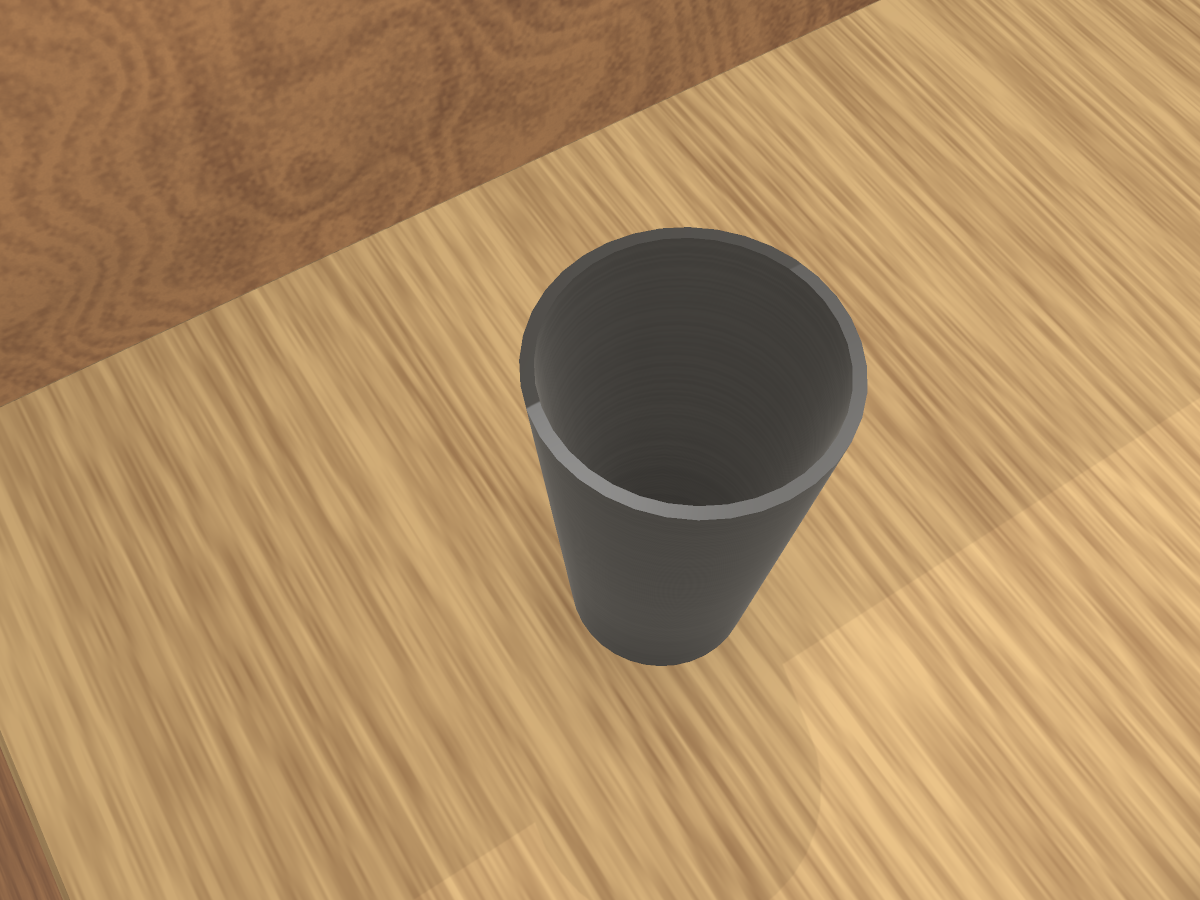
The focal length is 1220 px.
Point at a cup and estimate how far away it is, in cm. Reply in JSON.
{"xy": [684, 420], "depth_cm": 32.1}
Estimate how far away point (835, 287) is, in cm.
40.2
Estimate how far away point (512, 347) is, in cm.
38.7
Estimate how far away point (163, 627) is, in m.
0.339
